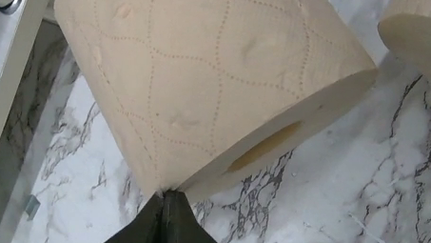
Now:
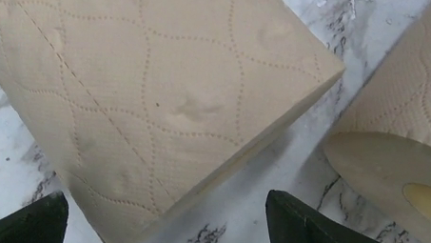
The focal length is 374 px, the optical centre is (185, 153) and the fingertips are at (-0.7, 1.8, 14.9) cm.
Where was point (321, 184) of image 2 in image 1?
[400, 85]
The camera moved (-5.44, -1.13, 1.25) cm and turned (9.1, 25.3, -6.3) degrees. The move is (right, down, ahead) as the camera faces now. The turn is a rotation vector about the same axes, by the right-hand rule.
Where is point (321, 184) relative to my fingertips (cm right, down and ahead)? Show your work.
Match in image 1: (400, 85)
Lens distortion: small
With the camera's turn undone = (400, 85) rotated by (-9.1, -25.3, 6.3) degrees = (216, 163)
Disparity in x = 216 - 321 = -105 px
Pixels from centre = 216 - 185 = 31 px
Depth = (focal length * move right - pixels from centre * move ahead) / disparity = (374 * (-5.44) - 31 * 1.25) / (-105) = (-2034.56 - 38.75) / (-105) = -2073.31 / (-105) = 19.7 cm
Right of the camera = (x - centre x) * depth / focal length = (321 - 185) * 19.7 / 374 = 7.2 cm
Down from the camera = (y - centre y) * depth / focal length = (184 - 153) * 19.7 / 374 = 1.6 cm
From the fingertips = (right, down, depth) - fingertips = (7.2, 1.6, 19.7) - (-0.7, 1.8, 14.9) = (7.9, -0.2, 4.8) cm
Between the fingers? no
